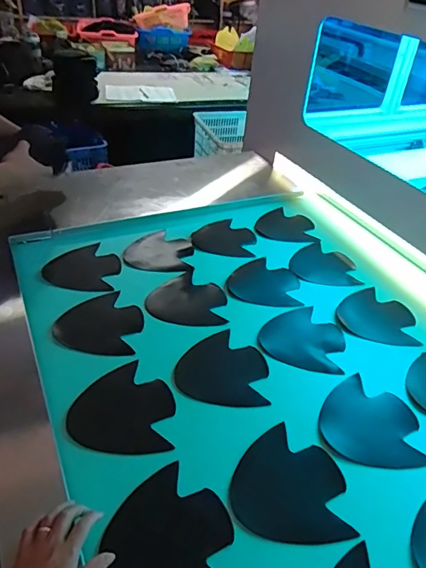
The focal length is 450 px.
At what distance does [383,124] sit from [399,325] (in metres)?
1.323

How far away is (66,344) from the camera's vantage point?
932 mm

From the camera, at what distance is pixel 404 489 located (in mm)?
731

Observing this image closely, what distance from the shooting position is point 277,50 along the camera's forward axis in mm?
1673

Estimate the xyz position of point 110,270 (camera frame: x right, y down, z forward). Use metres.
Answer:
(-0.258, -0.034, 1.147)

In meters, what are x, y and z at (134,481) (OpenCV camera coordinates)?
(-0.122, 0.307, 0.705)

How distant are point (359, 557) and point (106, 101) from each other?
2423 mm

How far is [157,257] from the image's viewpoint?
1207 millimetres

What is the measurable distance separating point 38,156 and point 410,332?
1019mm

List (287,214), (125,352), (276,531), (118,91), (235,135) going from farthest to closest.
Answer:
(118,91) → (235,135) → (287,214) → (125,352) → (276,531)

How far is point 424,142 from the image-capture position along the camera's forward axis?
2.075 metres

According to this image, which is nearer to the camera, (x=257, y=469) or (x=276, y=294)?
(x=257, y=469)

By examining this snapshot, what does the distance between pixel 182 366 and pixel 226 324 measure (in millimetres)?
161

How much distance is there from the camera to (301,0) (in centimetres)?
158.1

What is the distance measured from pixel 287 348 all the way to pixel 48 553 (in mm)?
581

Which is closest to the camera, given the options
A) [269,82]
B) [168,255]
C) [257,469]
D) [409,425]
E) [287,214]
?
[257,469]

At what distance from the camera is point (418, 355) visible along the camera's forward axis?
97.3 cm

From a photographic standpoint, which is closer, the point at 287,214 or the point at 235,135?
the point at 287,214

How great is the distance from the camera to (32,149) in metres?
1.171

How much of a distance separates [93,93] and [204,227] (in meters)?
1.527

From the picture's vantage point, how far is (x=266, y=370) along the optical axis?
91.1 centimetres

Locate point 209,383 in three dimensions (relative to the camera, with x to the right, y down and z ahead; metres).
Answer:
(-0.007, 0.191, 0.876)
